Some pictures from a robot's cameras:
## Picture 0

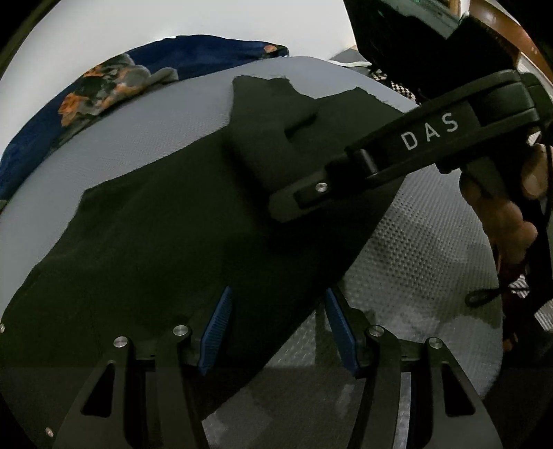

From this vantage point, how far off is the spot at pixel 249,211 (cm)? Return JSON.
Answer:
{"value_cm": 16.4}
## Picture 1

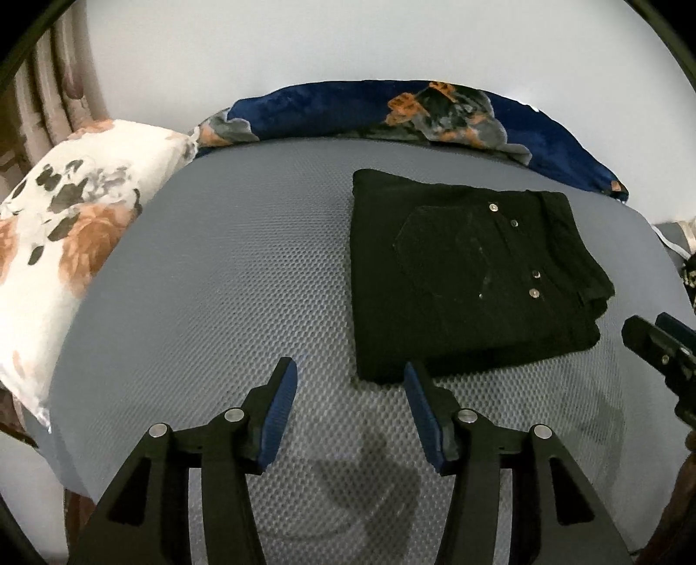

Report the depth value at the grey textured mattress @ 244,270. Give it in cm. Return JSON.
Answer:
{"value_cm": 26.0}
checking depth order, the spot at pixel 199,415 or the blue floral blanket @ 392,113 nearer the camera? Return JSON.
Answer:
{"value": "spot at pixel 199,415"}
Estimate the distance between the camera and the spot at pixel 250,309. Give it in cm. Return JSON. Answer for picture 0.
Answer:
{"value_cm": 12.9}
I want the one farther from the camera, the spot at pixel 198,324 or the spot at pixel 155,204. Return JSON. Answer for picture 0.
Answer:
{"value": "spot at pixel 155,204"}
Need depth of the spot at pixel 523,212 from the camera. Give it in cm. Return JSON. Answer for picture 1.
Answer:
{"value_cm": 23.9}
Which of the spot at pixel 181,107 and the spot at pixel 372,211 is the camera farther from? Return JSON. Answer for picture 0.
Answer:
{"value": "spot at pixel 181,107"}
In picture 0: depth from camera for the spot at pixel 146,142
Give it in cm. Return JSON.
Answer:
{"value_cm": 23.7}
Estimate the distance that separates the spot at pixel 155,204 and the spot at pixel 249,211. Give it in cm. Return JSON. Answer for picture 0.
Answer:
{"value_cm": 8.3}
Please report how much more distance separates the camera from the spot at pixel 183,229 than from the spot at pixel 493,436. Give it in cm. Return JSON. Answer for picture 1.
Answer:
{"value_cm": 24.2}
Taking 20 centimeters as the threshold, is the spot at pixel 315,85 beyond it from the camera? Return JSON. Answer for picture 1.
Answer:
{"value": true}
